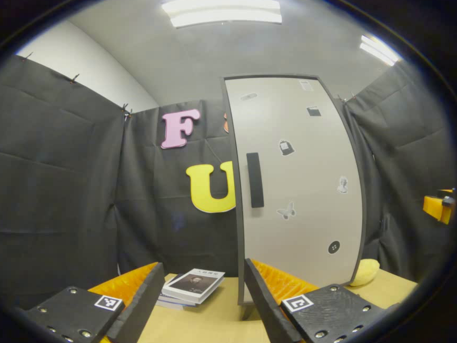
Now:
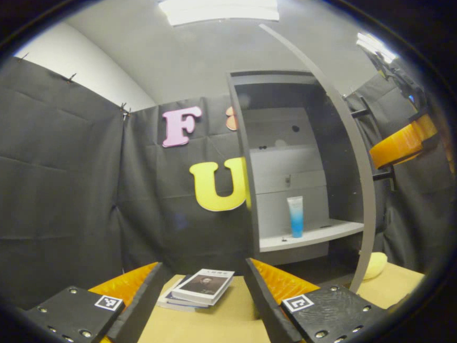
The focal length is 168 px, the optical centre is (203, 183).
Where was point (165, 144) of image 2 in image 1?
[163, 145]
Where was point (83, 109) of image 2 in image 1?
[85, 109]
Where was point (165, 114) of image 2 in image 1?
[164, 116]
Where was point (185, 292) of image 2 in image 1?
[174, 290]
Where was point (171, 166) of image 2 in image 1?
[169, 167]
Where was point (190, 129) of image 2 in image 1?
[188, 131]
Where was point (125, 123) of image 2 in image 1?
[126, 123]
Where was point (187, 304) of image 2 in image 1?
[176, 301]
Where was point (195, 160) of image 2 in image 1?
[191, 162]
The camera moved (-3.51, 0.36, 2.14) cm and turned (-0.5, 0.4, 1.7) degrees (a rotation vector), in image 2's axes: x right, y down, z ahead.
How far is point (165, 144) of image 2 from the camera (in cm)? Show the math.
In image 1: (163, 145)
Lens distortion: too large to triangulate
Estimated depth ~ 115.6 cm
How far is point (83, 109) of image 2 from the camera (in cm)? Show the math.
In image 1: (85, 109)
Lens distortion: too large to triangulate
Estimated depth ~ 84.8 cm
